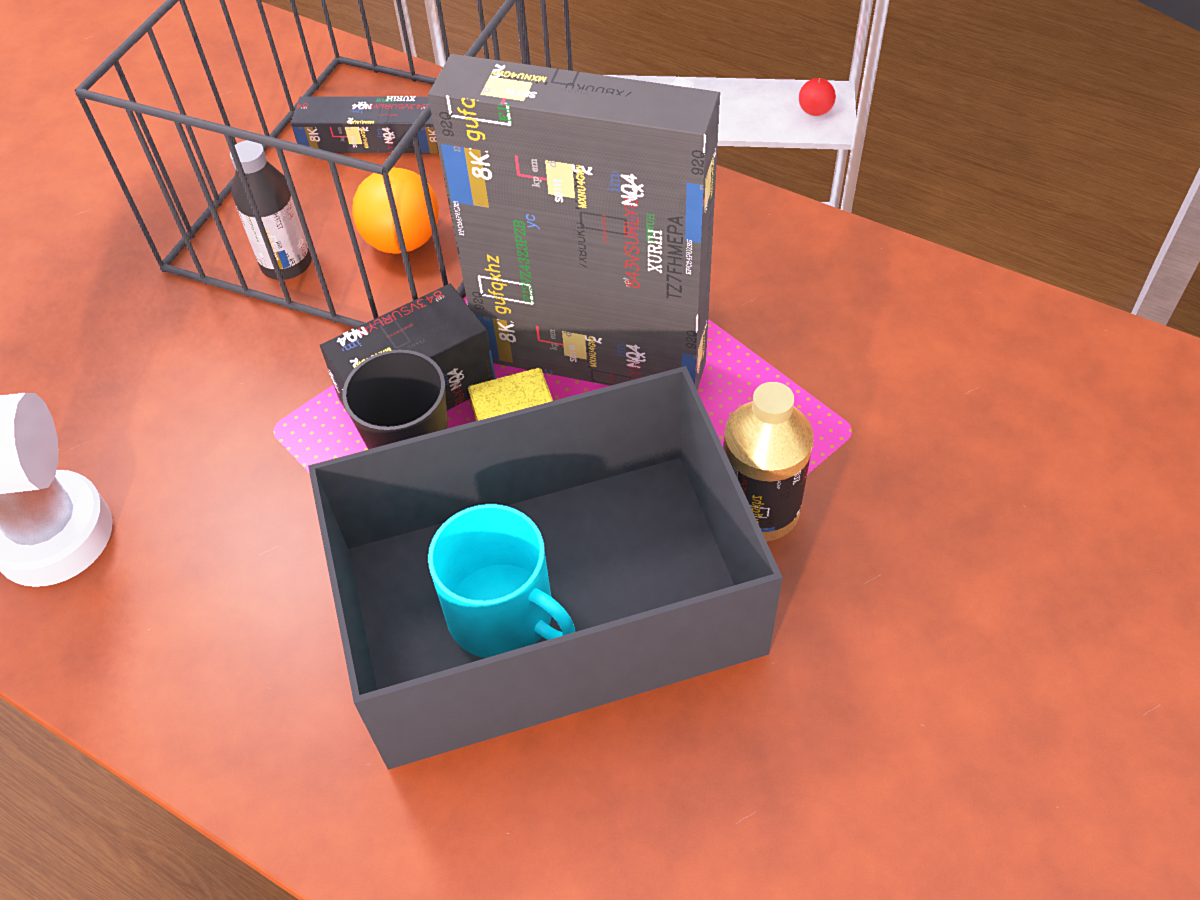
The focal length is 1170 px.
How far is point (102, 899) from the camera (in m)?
1.74
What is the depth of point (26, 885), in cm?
175.1
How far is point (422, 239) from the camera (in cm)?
114.7
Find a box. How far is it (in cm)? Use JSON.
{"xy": [581, 215], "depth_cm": 90.3}
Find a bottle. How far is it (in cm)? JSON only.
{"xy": [271, 213], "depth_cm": 109.4}
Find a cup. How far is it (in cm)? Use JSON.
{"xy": [395, 397], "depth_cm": 98.4}
